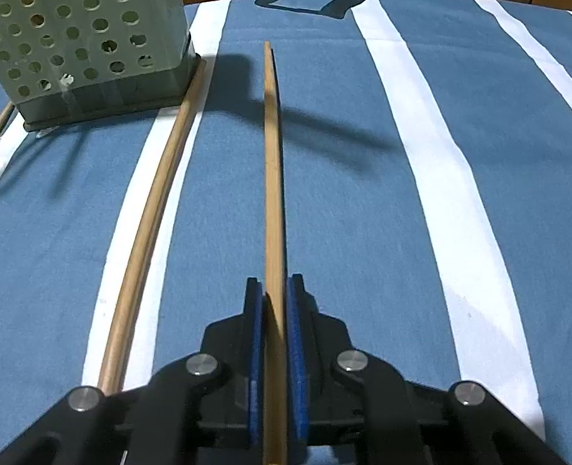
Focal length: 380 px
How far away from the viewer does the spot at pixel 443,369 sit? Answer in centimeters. The spot at pixel 443,369 lies at roughly 11.4 cm from the camera.
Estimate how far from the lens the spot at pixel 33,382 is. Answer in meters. In camera coordinates, the spot at pixel 33,382 has a depth of 0.118 m.
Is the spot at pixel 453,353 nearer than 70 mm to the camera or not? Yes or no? no
